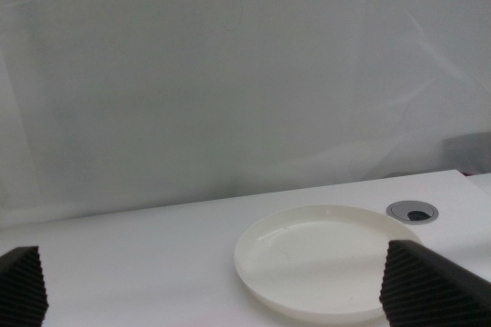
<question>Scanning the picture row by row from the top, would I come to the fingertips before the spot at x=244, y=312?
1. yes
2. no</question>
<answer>1.</answer>
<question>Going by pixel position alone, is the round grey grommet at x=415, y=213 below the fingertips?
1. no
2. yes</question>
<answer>1.</answer>
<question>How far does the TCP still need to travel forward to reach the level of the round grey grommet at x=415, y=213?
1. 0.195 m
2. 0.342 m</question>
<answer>2.</answer>
